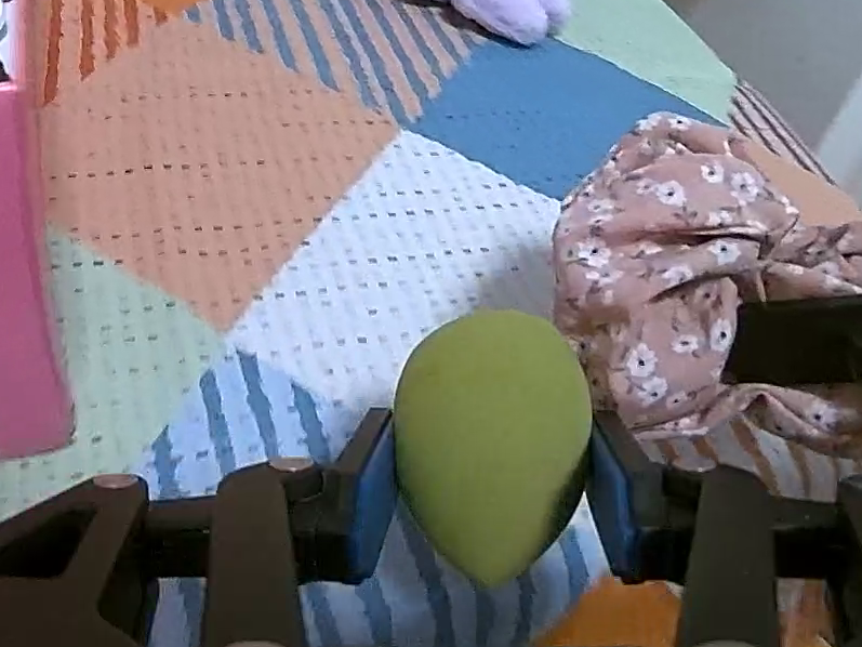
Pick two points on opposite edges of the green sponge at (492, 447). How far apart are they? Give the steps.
Actual size ≈ 5.0 cm
Edge pixels: (492, 311), (492, 585)
Size in the image = 585 - 311 = 274 px
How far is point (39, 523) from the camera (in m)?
0.079
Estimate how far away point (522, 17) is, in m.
0.369
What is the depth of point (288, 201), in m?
0.266
